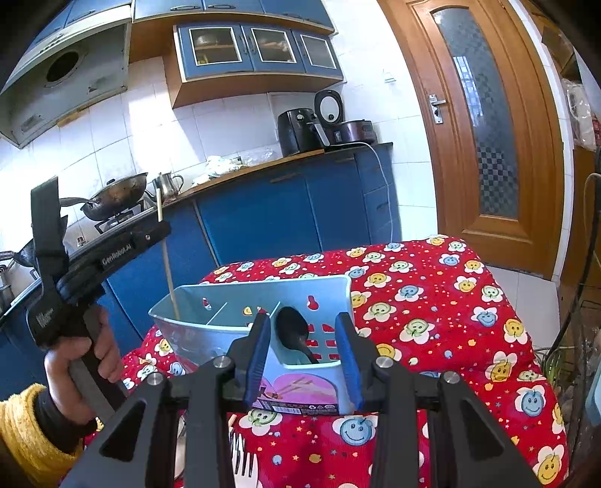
1. What's the camera depth reading for the point at <458, 176>?
103cm
2. Is it the point at <412, 375> or the point at <290, 317> that's closer to the camera?
the point at <412, 375>
3. From this vantage point, how far off is the point at <411, 163>?
125cm
4. which of the point at <223, 97> and the point at <393, 181> does the camera see from farther away
the point at <393, 181>
5. how far is it the point at <411, 163> to the point at <385, 96>
47cm
6. Guess how far the point at <385, 96> is from the lens.
112cm
7. How far from the point at <223, 97> is the point at <393, 181>?
121cm
